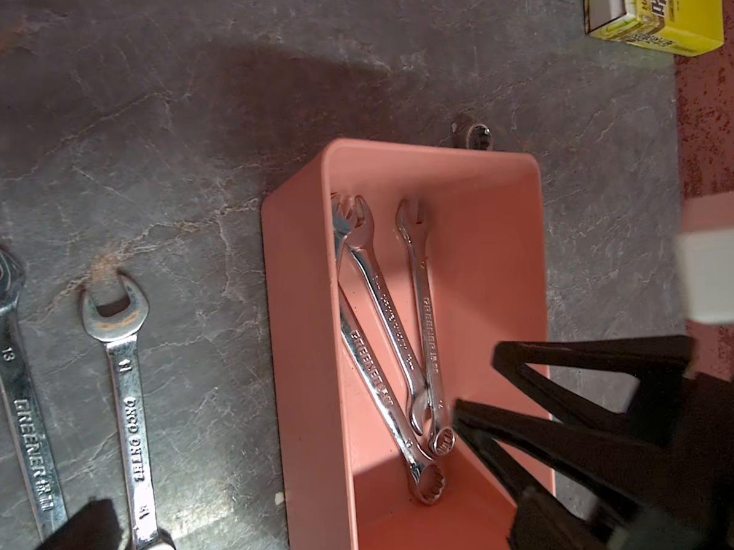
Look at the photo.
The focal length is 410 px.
**Question:** Which way to the smaller double open-end wrench at x=413, y=226 from the tool tip, left or right?
A. left
B. right
**Answer:** B

**Question:** gripper pushed 10 centimetres where it points... still short of the smaller double open-end wrench at x=413, y=226?
A. No
B. Yes
**Answer:** B

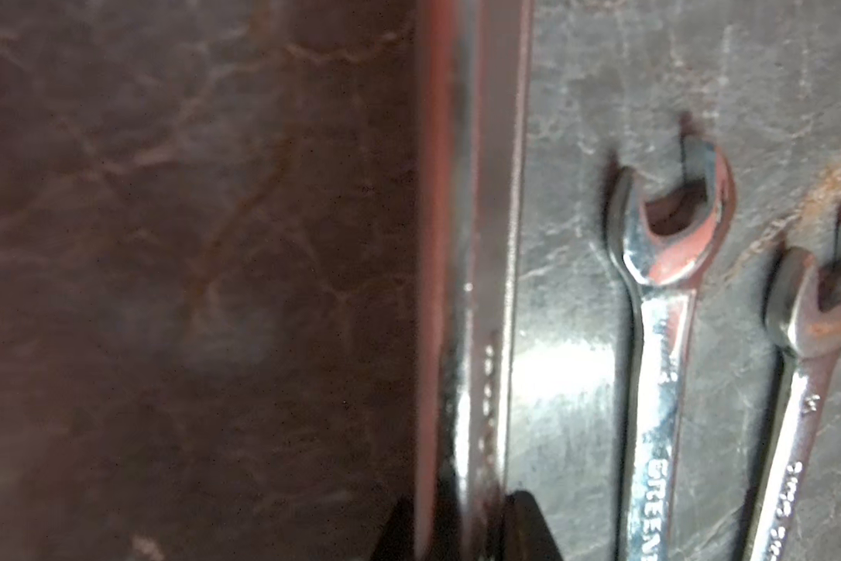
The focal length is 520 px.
**Question:** Which way to the smaller wrench at x=818, y=311 from the tool tip, left or right?
A. left
B. right
**Answer:** B

**Question:** gripper pushed 4 centimetres where it points... still short of the slim wrench at x=663, y=263?
A. Yes
B. No
**Answer:** B

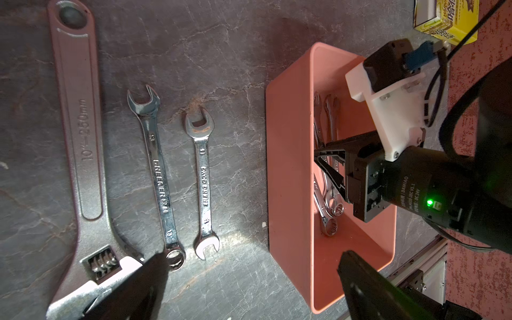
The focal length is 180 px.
**Question:** Which way to the smaller double open-end wrench at x=200, y=132 from the tool tip, left or right?
A. left
B. right
**Answer:** A

**Question:** gripper pushed 7 centimetres where it points... still short of the large adjustable wrench at x=105, y=261?
A. Yes
B. No
**Answer:** B

